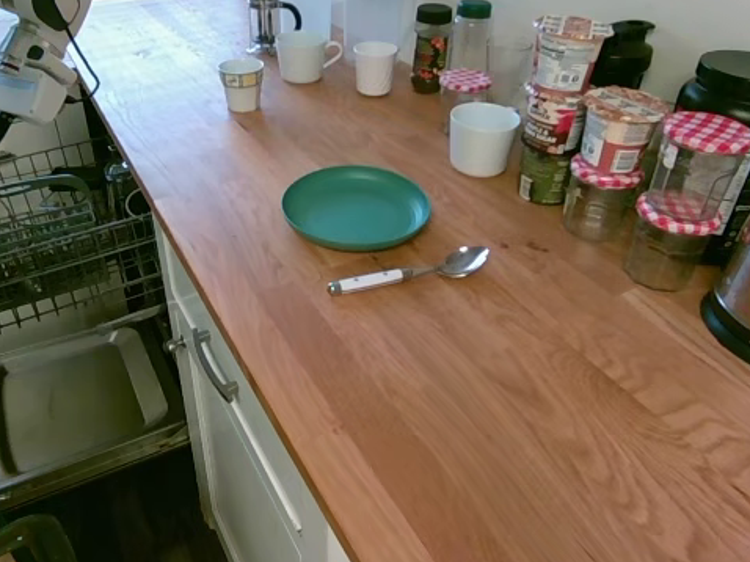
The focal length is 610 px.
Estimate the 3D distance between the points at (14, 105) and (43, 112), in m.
0.045
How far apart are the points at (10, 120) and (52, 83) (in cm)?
9.3
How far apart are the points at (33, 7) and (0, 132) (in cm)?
19.6
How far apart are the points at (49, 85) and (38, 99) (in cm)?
2.8
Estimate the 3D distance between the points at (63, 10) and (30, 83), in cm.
11.9
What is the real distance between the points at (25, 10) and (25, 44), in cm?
6.4
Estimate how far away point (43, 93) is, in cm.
88.2
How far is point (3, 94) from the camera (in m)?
0.912
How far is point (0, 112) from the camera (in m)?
0.911
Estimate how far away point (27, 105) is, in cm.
87.8
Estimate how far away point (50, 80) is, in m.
0.894
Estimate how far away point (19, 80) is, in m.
0.915
